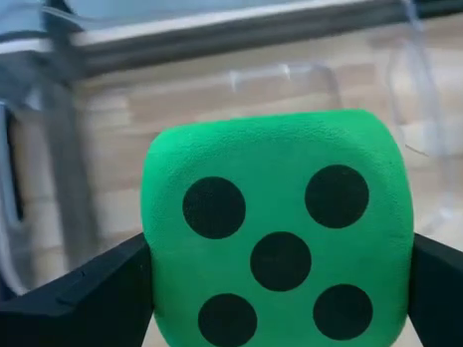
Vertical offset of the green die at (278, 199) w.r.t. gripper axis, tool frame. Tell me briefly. 22 millimeters up in the tool frame.
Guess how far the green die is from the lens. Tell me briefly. Somewhere near 85 millimeters.
